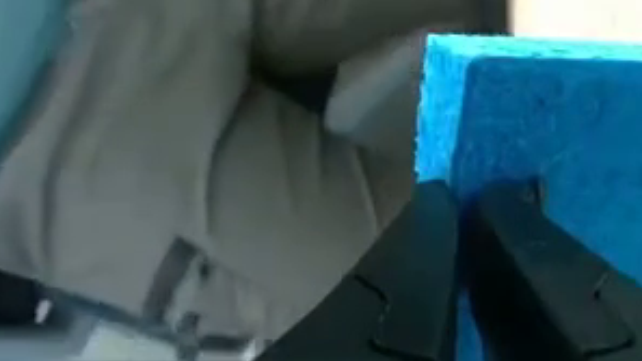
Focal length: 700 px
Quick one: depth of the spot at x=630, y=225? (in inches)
4.4
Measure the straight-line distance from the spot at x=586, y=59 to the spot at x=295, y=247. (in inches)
18.1
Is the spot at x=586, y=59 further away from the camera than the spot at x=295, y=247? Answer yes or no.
no
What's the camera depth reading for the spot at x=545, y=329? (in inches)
2.7
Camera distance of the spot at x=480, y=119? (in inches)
4.0
